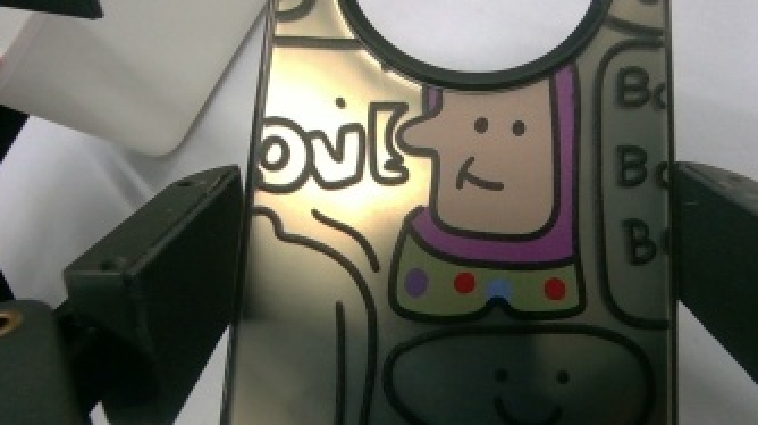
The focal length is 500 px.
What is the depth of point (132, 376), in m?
0.060
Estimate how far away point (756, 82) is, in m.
0.148
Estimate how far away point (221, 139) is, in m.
0.276
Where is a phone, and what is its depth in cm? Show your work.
Position in the image: (455, 326)
Endpoints: (253, 200), (668, 200)
Apparent span = 668 - 253 = 415 px
True span ≈ 6.8 cm
Distance = focal length * true span / apparent span = 500 * 6.8 / 415 = 8.2 cm
